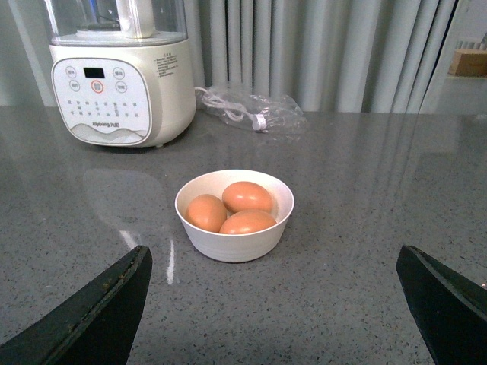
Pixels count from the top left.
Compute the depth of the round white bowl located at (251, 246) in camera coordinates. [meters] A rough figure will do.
0.27 meters

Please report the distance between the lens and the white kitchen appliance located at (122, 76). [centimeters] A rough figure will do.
42 centimeters

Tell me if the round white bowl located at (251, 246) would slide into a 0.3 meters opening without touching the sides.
Yes

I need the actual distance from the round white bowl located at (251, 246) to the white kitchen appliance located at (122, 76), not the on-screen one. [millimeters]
315 millimeters

